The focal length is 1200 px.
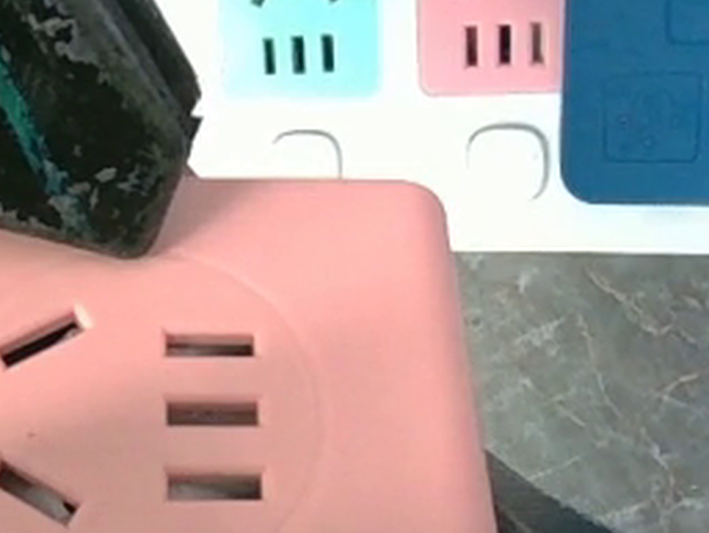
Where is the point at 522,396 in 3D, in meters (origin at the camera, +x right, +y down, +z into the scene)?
(0.038, 0.031, 0.292)

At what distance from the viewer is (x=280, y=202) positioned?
0.109 m

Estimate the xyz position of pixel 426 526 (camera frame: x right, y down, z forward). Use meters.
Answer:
(0.005, 0.020, 0.094)

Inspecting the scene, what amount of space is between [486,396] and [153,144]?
210mm

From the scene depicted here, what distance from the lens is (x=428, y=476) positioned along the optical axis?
3.80 inches

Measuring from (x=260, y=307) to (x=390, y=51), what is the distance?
0.507 feet

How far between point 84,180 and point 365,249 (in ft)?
0.089

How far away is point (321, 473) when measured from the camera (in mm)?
95

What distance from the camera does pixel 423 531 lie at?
0.308 ft

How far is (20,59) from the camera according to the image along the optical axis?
0.279 feet

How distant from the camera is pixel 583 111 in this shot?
184mm

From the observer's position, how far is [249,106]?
10.12 inches

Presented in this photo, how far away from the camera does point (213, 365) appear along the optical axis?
99mm

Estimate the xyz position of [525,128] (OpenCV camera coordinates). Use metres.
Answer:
(0.032, -0.027, 0.246)

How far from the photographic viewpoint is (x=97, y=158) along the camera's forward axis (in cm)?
9.2
